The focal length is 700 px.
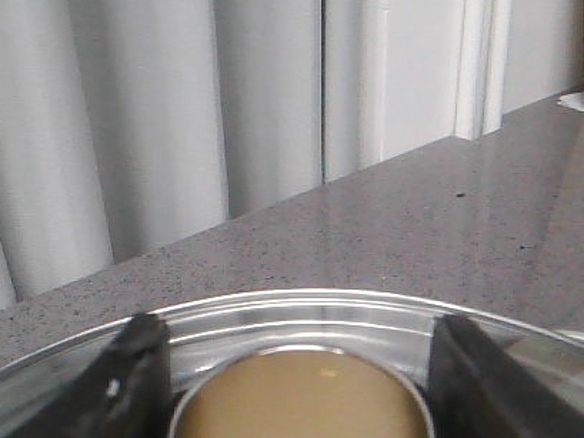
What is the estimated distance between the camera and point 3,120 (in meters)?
0.469

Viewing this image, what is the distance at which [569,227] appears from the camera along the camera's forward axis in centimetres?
57.8

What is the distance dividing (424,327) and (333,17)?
1.560ft

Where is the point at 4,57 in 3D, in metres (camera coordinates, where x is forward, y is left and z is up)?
(0.453, 0.184, 0.103)

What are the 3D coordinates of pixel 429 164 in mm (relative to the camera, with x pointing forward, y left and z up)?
(700, -137, 54)

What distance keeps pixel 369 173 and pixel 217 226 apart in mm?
176

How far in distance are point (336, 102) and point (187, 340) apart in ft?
1.646

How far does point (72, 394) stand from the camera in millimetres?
79

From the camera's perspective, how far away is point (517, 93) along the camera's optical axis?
33.72 inches

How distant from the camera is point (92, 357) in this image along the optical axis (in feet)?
0.697

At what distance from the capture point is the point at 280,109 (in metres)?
0.654

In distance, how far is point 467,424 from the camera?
7.8 cm

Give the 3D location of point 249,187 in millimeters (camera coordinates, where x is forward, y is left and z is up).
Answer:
(673, 41, 30)

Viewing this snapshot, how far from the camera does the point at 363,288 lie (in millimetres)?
506

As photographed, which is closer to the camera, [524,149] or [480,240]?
[480,240]

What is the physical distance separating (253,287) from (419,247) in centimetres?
14.0

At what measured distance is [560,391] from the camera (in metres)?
0.176

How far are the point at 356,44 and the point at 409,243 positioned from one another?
22.4 centimetres

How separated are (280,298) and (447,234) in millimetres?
355

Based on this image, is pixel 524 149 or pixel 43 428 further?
pixel 524 149

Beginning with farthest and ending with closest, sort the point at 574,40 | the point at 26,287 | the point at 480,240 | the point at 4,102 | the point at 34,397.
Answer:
the point at 574,40 > the point at 480,240 > the point at 26,287 > the point at 4,102 > the point at 34,397

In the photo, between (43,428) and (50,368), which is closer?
(43,428)

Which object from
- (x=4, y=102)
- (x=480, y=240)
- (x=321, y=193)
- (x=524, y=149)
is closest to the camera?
(x=4, y=102)
